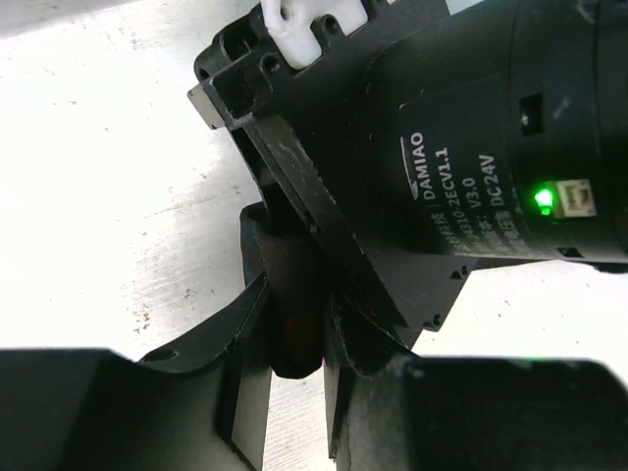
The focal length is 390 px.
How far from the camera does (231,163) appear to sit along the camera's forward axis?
192mm

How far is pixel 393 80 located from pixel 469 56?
0.016 meters

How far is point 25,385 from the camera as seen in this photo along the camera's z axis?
0.104ft

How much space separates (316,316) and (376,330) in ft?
0.133

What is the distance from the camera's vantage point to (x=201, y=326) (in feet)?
0.306

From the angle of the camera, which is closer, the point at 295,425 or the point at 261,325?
the point at 261,325

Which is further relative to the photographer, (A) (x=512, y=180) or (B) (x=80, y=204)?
(B) (x=80, y=204)

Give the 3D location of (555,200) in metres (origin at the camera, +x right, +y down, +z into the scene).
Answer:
(0.040, -0.006, 0.063)

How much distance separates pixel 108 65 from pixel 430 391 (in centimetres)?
19.7

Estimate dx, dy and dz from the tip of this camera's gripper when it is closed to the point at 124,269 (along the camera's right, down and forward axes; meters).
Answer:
(-0.086, -0.003, 0.037)

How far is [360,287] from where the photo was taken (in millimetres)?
99

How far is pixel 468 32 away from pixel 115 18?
0.167 m

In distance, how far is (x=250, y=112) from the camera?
0.072 m

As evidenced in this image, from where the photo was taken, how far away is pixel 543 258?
0.257 feet

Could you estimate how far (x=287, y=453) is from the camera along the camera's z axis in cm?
22.2

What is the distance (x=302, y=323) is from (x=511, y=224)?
0.250ft

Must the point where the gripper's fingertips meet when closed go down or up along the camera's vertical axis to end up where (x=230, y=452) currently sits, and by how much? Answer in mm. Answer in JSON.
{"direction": "down", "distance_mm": 26}

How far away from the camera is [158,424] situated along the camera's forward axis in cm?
5.1

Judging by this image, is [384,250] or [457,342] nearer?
[384,250]

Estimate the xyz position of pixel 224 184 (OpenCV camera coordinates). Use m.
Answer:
(-0.044, -0.027, 0.193)

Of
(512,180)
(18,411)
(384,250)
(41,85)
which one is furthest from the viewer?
(41,85)

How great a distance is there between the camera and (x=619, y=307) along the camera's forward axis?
0.900 ft

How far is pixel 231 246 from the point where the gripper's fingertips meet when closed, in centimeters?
6.2

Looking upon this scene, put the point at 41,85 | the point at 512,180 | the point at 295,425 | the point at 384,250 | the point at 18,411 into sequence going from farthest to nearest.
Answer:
the point at 295,425 → the point at 41,85 → the point at 384,250 → the point at 512,180 → the point at 18,411

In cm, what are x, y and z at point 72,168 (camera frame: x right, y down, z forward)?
(-11.0, -3.3, 17.4)

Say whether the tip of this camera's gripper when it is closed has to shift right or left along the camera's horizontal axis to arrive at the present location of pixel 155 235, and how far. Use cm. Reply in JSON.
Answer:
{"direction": "left", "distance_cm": 7.1}

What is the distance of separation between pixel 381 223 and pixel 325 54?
0.039 m
